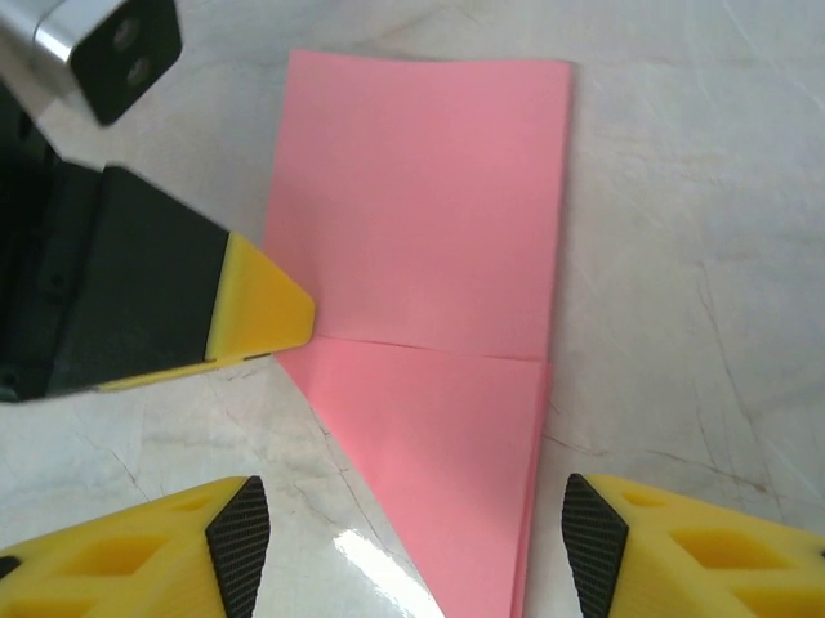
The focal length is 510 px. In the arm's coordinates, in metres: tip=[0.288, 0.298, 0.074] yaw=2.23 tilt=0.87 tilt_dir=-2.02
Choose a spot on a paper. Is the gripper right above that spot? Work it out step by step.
Paper: pixel (417, 183)
Going straight down, the gripper lands at: (515, 488)
Error right in the picture ≈ -0.027 m
Error up in the picture ≈ 0.103 m
Picture right, in the arm's axes = (cos(yaw), sin(yaw)) = (cos(2.23), sin(2.23)) = (-0.612, 0.790)
Picture up, in the arm's axes = (-sin(yaw), cos(yaw)) = (-0.790, -0.612)
Move = error right * picture right + error up * picture up = -0.027 * (-0.612, 0.790) + 0.103 * (-0.790, -0.612) = (-0.065, -0.084) m
Goal = tip + move = (0.288, 0.298) + (-0.065, -0.084) = (0.223, 0.214) m
Distance to move = sqrt((-0.065)^2 + (-0.084)^2) = 0.106 m
Lined up (within 0.02 m)? 0.106 >= 0.02, so no
